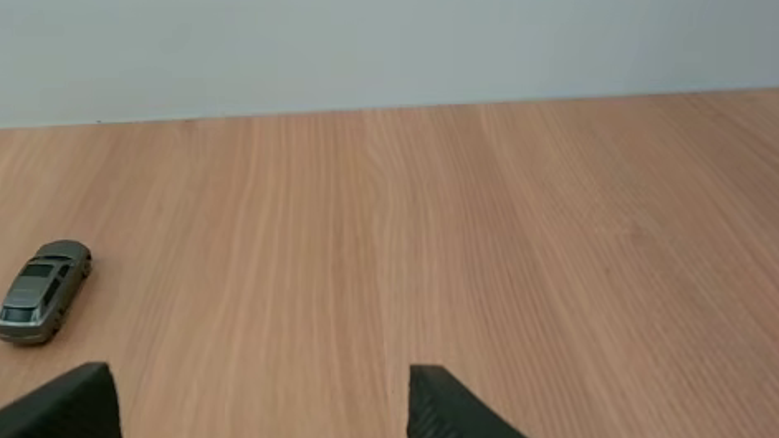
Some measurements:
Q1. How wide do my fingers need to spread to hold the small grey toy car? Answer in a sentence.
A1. To fit around the small grey toy car, the fingers should spread 3 cm.

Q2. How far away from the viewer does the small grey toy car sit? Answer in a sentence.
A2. The camera is separated from the small grey toy car by 30 cm.

